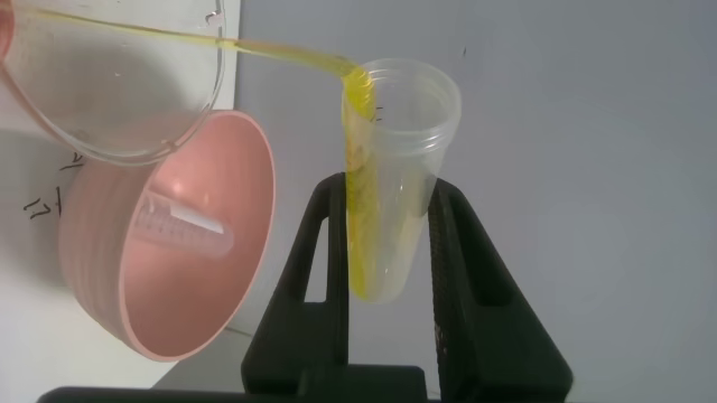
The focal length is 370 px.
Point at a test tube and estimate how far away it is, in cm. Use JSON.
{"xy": [173, 225], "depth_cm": 22.0}
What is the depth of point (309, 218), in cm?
10.6
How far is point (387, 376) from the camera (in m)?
0.07
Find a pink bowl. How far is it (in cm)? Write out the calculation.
Pixel: (160, 292)
Endpoints: (70, 286), (273, 205)
Size in the image = sqrt((273 - 70)^2 + (286 - 205)^2) = 219 px
Real size: about 14.4 cm
Depth = focal length * real size / size in the image = 370 * 14.4 / 219 = 24.3 cm
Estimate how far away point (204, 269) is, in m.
0.27
